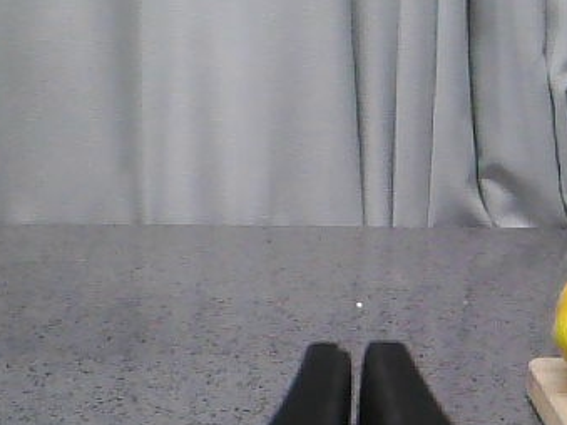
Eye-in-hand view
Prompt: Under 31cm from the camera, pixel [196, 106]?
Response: nope

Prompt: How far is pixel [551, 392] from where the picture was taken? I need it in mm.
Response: 381mm

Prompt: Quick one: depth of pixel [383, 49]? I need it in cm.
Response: 71cm

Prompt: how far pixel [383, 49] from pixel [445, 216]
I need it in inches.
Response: 6in

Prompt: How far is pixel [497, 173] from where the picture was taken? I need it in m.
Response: 0.73m

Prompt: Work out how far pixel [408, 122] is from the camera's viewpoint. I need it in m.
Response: 0.71m

